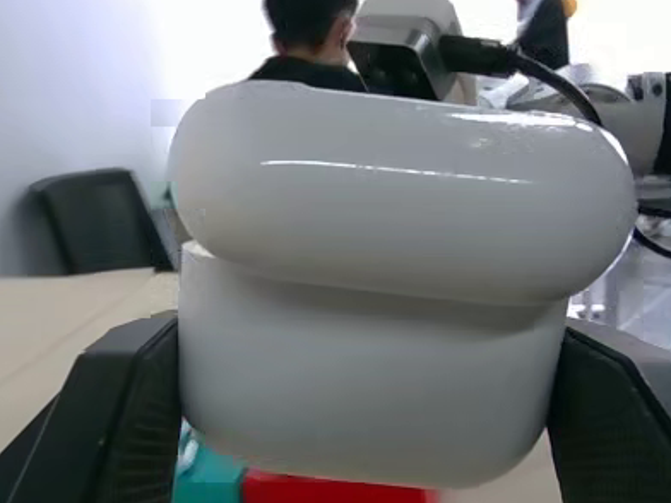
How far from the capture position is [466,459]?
8.4 centimetres

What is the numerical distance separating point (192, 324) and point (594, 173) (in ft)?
0.169

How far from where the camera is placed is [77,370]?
0.076 m

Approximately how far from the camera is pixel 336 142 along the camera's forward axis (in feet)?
0.245

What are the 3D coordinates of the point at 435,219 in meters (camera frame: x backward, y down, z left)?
(-0.073, -0.003, -0.011)

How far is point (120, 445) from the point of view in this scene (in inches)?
2.60

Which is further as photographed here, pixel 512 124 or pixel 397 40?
pixel 397 40

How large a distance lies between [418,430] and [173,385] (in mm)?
32

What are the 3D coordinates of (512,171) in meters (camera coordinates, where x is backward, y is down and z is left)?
(-0.075, -0.009, -0.019)

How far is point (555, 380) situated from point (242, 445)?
0.140ft

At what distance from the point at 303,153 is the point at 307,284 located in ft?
0.054

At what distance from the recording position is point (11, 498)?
5.9 centimetres

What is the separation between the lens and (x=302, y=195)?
73mm

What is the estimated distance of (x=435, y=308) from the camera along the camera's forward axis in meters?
0.081

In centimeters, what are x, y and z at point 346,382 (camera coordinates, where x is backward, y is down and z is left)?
(-8.3, 1.6, -0.1)

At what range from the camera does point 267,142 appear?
0.075 m

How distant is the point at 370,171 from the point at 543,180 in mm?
19

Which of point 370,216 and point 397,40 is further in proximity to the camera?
point 397,40

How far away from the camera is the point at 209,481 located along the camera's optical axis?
277 mm
